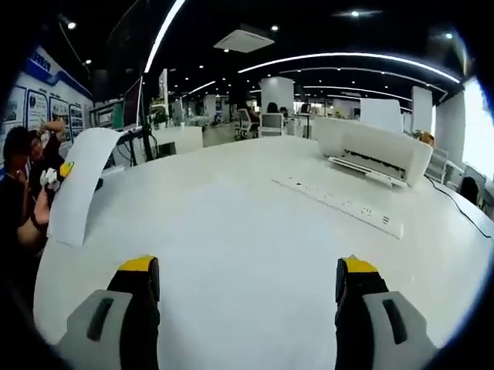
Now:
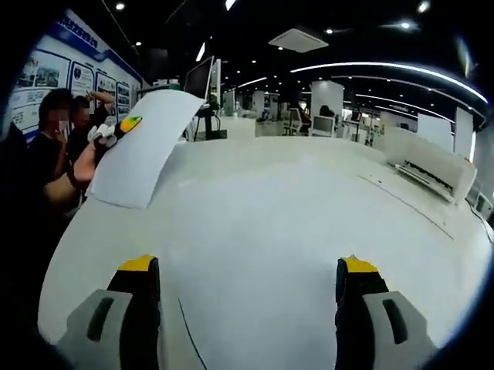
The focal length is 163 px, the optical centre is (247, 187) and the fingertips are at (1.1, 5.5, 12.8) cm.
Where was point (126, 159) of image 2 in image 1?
[66, 202]
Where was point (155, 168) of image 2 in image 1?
[84, 209]
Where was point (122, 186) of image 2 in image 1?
[67, 226]
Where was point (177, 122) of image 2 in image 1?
[98, 164]
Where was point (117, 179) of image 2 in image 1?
[63, 221]
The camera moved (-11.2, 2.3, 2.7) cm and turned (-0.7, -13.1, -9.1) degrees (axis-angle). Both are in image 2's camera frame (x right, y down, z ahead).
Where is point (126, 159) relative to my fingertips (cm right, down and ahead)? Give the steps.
Match in image 1: (66, 202)
Lens distortion: large, but it mostly cancels out here
With the camera's turn undone = (66, 202) rotated by (0.7, 13.1, 9.1) degrees = (133, 177)
Disparity in y = 177 - 159 = 18 px
Pixels from centre = 177 - 187 = -10 px
Depth = (focal length * move down - pixels from centre * move ahead) / disparity = (163 * 2.3 - (-10) * 2.7) / 18 = (374.9 - (-27)) / 18 = 401.9 / 18 = 22.3 cm
Right of the camera ~ -21.1 cm
Down from the camera ~ -4.7 cm
Offset = (right, down, depth) - fingertips = (-21.1, -4.7, 22.3) - (1.1, 5.5, 12.8) = (-22.2, -10.2, 9.5) cm
Between the fingers? no
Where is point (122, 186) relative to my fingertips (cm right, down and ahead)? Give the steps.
Match in image 1: (67, 226)
Lens distortion: too large to triangulate
Estimated depth ~ 20.4 cm
Right of the camera ~ -20.0 cm
Down from the camera ~ -0.1 cm
Offset = (right, down, depth) - fingertips = (-20.0, -0.1, 20.4) - (1.1, 5.5, 12.8) = (-21.1, -5.6, 7.6) cm
Between the fingers? no
